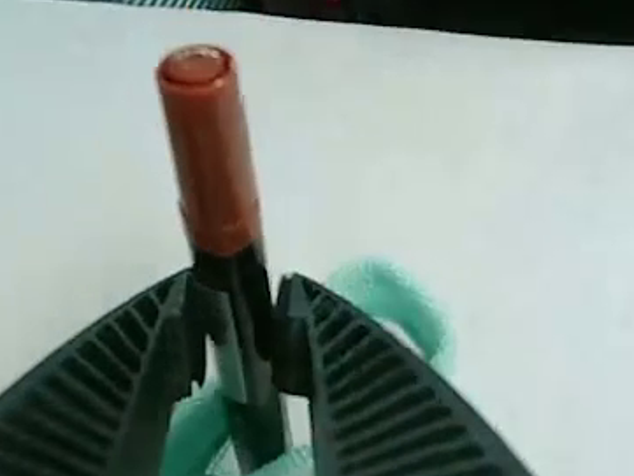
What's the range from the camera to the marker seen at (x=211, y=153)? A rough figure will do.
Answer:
13 centimeters
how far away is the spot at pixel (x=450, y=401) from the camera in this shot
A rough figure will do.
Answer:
10 centimeters
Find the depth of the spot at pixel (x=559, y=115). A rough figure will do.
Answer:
42 centimeters
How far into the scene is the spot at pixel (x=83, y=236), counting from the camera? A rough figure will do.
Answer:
43 centimeters
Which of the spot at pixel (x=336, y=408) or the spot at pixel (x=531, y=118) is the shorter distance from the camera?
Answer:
the spot at pixel (x=336, y=408)
